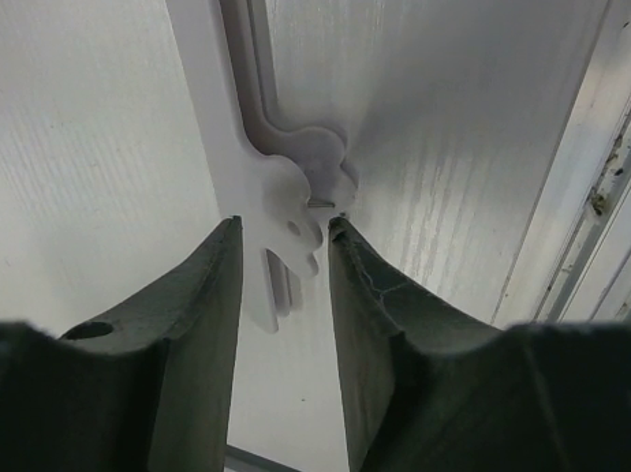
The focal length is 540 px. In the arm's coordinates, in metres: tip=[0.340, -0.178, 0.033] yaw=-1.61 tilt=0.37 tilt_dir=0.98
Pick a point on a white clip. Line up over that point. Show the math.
White clip: at (267, 186)
Where the gripper would land: (289, 220)
Offset right in the picture ≈ -0.007 m
Offset up in the picture ≈ 0.009 m
Picture right, in the arm's axes = (cos(yaw), sin(yaw)) = (cos(-1.61), sin(-1.61)) = (-0.039, -0.999)
Picture up, in the arm's axes = (-sin(yaw), cos(yaw)) = (0.999, -0.039)
Move = offset right × picture right + offset up × picture up = -0.007 × (-0.039, -0.999) + 0.009 × (0.999, -0.039) = (0.009, 0.007) m
New position = tip + move = (0.340, -0.178) + (0.009, 0.007) = (0.349, -0.171) m
Length of the move = √(0.009² + 0.007²) = 0.011 m
Already lined up (within 0.02 m)? 0.011 < 0.02, so yes
